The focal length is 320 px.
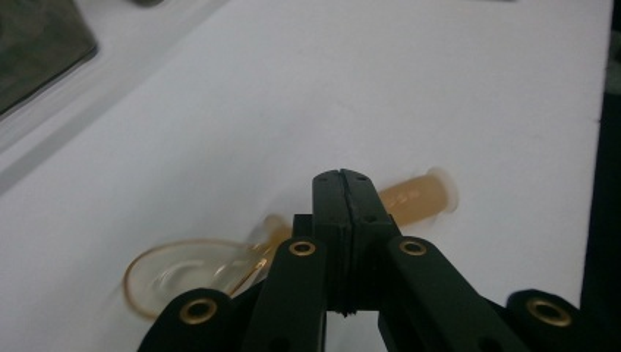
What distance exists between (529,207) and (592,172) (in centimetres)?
4.9

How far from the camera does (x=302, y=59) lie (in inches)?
7.25

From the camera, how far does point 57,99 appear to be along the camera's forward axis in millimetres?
155

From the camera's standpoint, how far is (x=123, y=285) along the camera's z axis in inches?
4.70

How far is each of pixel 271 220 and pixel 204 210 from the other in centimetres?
2.9

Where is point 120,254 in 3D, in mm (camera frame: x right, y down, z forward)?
(-75, 31, 124)

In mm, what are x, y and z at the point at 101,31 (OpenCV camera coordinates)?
(-118, -82, 178)

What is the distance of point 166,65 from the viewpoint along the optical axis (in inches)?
6.76

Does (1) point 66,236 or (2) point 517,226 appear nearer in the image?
(1) point 66,236

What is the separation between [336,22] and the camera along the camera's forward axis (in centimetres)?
20.3

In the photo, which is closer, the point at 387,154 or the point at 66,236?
the point at 66,236

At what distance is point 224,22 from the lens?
7.56 inches

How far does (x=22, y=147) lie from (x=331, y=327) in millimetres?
155

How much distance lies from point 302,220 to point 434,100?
131 mm

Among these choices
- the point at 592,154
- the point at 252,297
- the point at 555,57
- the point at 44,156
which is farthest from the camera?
the point at 555,57

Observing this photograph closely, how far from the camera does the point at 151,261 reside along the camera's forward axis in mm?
124

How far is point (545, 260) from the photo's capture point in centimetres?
14.2

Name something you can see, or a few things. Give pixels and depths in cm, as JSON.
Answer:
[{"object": "amber plastic spoon", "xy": [191, 270], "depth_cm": 12.5}]
